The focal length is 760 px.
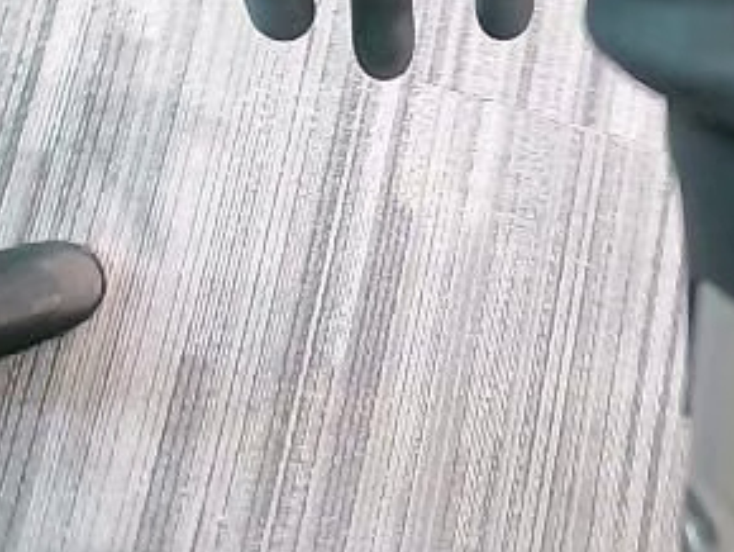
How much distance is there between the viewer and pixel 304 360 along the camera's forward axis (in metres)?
0.595

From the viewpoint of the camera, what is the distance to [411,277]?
61.4 centimetres

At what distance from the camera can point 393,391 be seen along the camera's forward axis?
0.616m

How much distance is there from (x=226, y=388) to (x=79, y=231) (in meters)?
0.153

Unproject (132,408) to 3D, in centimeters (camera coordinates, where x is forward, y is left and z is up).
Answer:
(56.3, 16.3, -9.0)

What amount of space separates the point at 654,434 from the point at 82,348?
0.486 meters

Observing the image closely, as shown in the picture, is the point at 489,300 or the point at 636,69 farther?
the point at 489,300

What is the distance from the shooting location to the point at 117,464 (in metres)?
0.563

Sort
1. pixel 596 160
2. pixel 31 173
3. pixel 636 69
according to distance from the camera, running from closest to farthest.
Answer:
1. pixel 636 69
2. pixel 31 173
3. pixel 596 160

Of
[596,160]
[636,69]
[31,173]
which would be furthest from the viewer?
[596,160]

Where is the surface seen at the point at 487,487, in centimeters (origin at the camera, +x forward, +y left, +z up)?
(64.5, -10.0, -16.9)

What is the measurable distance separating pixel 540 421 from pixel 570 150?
9.20 inches

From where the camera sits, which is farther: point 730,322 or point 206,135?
point 206,135

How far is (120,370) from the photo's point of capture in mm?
559

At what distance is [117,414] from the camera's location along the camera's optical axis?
1.838ft

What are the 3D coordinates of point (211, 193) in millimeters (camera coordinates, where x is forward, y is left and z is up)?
(566, 114, 62)

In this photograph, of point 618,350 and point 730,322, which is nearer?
point 730,322

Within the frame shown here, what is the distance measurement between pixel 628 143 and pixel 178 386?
435 millimetres

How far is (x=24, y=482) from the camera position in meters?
0.546

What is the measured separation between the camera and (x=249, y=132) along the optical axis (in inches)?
22.47

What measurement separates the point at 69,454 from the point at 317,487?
177 mm

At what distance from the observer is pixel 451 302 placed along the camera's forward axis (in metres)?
0.626

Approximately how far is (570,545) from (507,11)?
1.960ft
